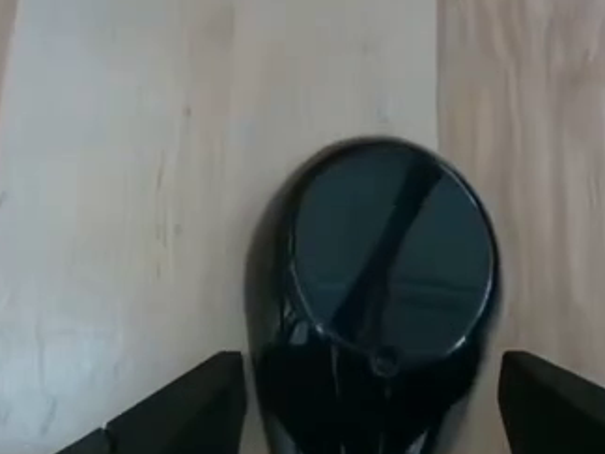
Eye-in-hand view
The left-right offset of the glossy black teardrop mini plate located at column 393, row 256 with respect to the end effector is 0.3 cm right.
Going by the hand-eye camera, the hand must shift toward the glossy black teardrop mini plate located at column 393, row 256 up.
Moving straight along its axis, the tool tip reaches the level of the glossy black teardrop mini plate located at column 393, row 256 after 0.5 cm.
